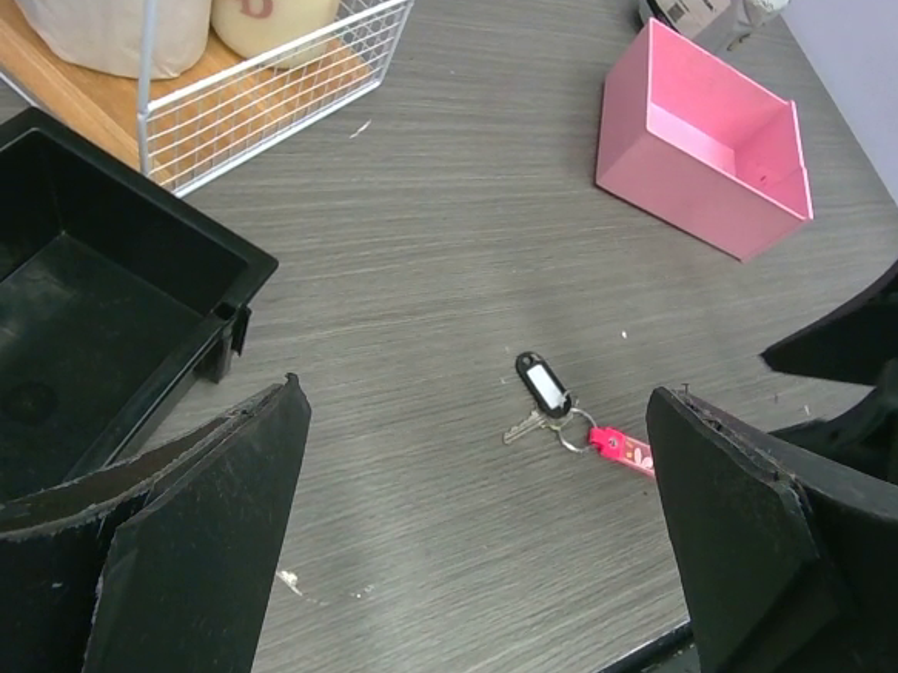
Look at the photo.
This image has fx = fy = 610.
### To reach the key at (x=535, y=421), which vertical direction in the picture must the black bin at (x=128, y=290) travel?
down

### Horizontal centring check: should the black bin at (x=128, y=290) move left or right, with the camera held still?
right

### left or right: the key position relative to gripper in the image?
right

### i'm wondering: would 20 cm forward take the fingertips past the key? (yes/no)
yes

